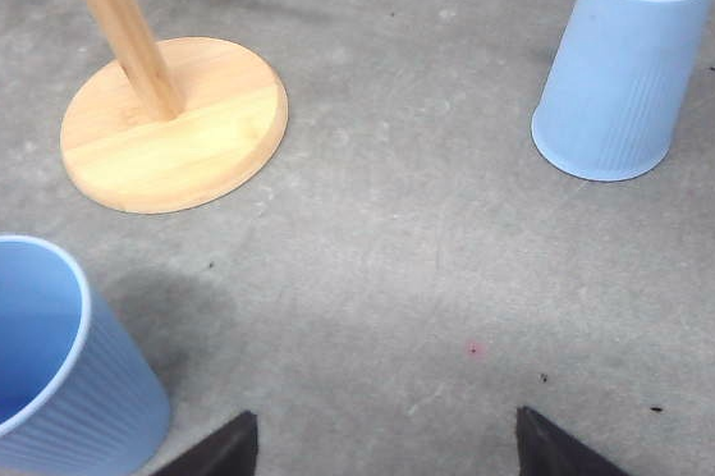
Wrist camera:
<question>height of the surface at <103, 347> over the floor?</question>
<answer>9.1 centimetres</answer>
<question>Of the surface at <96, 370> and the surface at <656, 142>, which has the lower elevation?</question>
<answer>The surface at <656, 142></answer>
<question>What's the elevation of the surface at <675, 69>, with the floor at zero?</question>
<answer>7.0 centimetres</answer>
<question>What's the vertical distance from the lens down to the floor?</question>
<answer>27.7 centimetres</answer>
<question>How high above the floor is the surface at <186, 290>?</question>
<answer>0.0 centimetres</answer>
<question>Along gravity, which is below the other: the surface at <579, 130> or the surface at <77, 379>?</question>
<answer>The surface at <579, 130></answer>
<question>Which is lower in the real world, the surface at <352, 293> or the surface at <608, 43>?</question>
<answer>The surface at <352, 293></answer>
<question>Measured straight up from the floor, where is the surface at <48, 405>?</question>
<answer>10.2 centimetres</answer>
